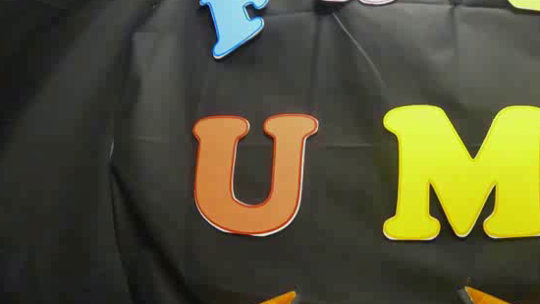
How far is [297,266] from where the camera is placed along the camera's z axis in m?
0.59

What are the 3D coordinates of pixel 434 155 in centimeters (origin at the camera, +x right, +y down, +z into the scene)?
(30.0, 0.7, 51.8)

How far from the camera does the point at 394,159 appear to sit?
553 mm

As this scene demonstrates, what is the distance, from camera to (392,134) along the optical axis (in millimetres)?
561

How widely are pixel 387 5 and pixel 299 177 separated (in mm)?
489

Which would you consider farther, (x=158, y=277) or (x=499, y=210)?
(x=158, y=277)

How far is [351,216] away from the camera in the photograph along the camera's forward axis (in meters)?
0.56

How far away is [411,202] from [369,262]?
6.07 inches

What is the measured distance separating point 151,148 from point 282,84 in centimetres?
37.4

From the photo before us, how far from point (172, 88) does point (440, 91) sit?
25.98 inches

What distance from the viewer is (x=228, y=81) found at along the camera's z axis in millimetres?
753

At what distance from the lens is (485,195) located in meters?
0.47

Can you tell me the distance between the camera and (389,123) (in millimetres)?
562

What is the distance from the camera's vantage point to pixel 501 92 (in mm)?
486

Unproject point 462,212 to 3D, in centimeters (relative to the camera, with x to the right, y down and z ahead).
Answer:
(34.5, 12.7, 48.2)

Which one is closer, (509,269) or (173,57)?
(509,269)

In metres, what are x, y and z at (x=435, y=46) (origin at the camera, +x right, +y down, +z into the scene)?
(0.331, -0.261, 0.561)

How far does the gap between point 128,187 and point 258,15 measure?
603 millimetres

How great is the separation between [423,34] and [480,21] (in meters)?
0.15

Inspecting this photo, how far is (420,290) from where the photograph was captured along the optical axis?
48.8 centimetres

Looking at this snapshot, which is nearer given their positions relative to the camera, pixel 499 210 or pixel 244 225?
pixel 499 210
